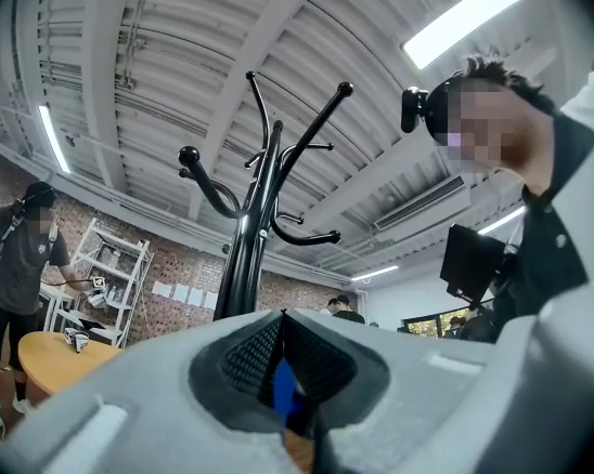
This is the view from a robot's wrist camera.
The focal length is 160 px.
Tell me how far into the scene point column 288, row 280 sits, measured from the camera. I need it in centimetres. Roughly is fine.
401 cm
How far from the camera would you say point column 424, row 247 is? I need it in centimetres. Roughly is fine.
380 cm
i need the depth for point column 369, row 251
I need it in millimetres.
3456 mm
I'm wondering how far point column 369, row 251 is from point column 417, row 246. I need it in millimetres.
1580 mm
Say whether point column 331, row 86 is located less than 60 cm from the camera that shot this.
No
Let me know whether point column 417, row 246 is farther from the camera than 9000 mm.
No
